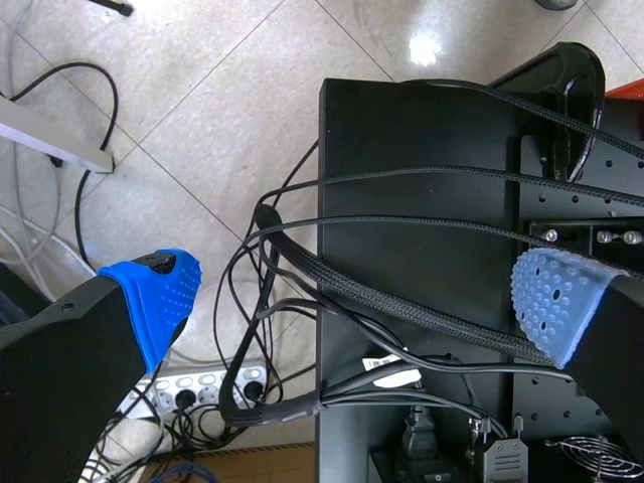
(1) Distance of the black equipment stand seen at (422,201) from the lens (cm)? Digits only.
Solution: 31.2
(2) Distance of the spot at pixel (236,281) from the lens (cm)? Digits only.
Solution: 76.6
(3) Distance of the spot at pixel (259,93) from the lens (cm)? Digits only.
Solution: 76.5
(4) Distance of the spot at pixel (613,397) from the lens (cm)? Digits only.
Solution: 8.1
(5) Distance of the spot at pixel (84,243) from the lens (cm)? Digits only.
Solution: 73.9
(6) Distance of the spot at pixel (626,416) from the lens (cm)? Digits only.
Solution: 7.9
